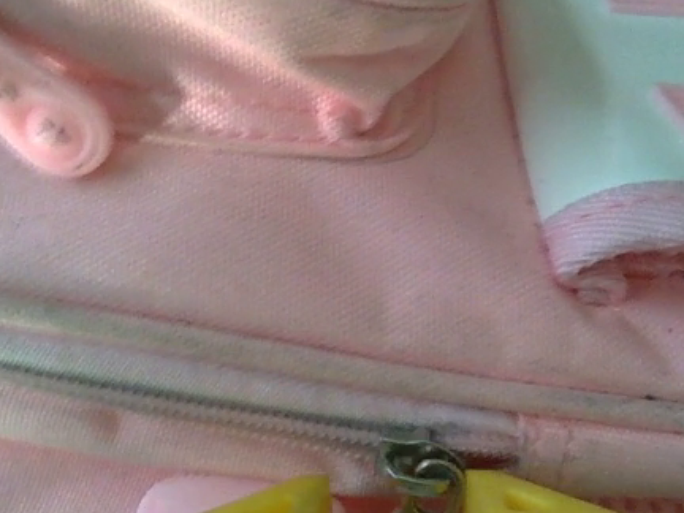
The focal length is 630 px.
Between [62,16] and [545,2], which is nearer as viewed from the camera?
[62,16]

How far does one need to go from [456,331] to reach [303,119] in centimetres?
3.7

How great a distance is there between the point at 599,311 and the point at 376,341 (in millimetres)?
34

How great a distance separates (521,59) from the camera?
116 mm

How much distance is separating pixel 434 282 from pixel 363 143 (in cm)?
2.4

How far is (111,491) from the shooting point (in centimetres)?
9.0

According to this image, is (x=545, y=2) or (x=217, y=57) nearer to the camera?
(x=217, y=57)

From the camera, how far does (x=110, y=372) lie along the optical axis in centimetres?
8.2

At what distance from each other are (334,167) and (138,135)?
0.03 m

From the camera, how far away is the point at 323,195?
9.1cm

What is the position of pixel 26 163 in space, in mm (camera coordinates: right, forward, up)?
(-45, 91, 13)

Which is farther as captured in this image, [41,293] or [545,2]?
[545,2]

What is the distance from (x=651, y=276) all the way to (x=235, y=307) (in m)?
0.06

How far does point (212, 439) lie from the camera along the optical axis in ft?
0.28

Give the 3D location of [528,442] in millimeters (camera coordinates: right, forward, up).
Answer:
(25, 81, -25)

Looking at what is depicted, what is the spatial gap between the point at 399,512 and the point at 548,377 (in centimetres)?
2.7

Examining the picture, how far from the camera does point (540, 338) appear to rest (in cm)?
8.4

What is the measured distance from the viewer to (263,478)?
0.286 feet

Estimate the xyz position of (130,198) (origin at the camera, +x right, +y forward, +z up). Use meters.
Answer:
(-0.030, 0.090, 0.008)

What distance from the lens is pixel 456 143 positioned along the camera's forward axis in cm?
10.3

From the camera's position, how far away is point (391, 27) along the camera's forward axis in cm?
8.7
